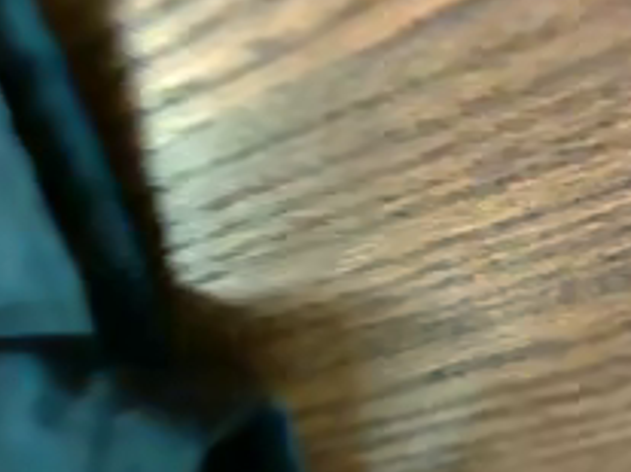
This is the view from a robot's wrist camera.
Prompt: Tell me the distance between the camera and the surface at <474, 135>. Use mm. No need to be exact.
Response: 90 mm.

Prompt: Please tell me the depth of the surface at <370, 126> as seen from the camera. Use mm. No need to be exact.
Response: 92 mm.

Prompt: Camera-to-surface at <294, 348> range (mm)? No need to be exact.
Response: 100 mm.

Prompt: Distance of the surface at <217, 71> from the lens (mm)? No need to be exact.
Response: 94 mm.

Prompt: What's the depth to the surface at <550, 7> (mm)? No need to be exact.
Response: 86 mm.

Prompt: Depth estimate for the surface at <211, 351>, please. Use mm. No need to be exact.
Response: 103 mm.

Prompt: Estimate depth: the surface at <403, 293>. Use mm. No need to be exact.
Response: 96 mm.

